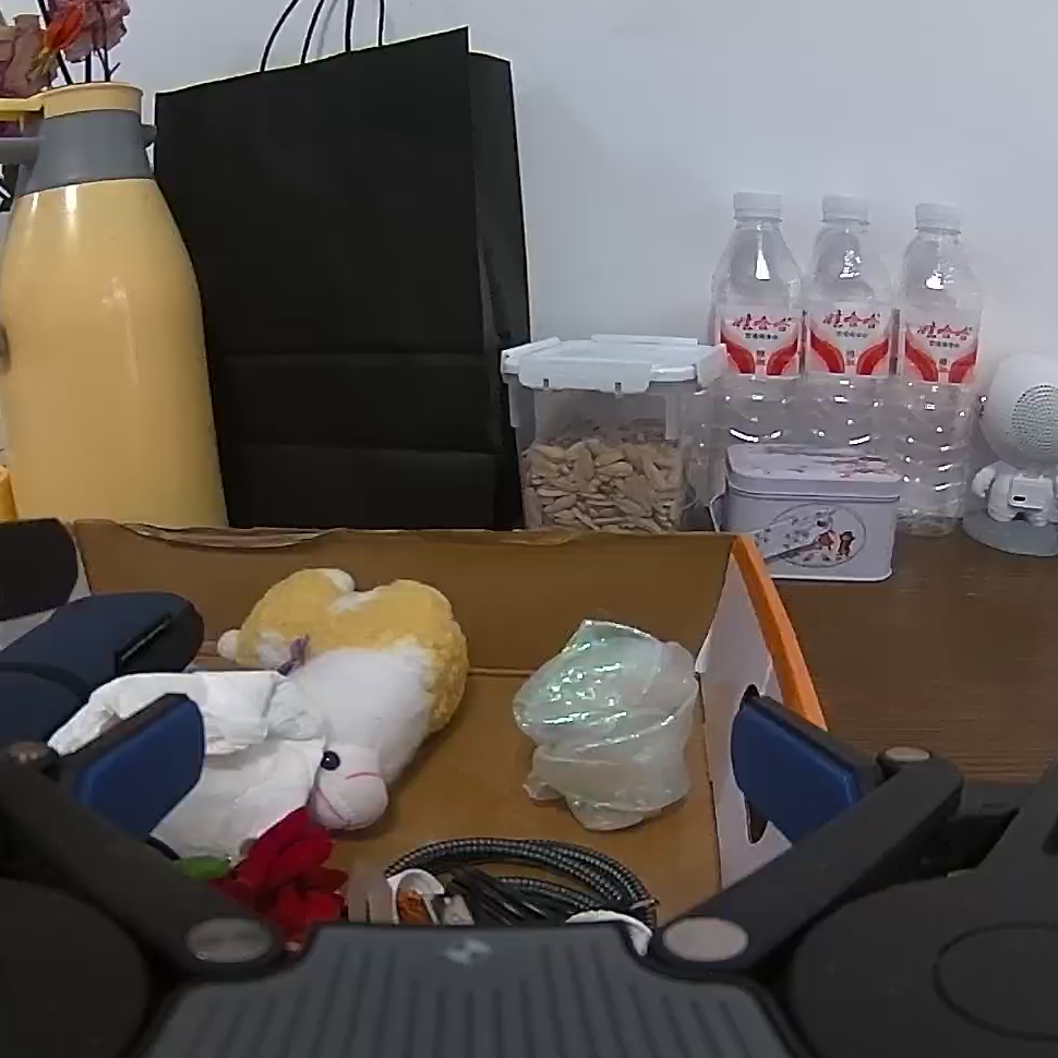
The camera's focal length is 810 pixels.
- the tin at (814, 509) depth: 43.4 cm
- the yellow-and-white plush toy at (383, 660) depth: 28.1 cm
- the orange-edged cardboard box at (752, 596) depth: 28.2 cm
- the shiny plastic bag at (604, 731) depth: 24.4 cm
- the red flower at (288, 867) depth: 17.3 cm
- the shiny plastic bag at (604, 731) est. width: 5.9 cm
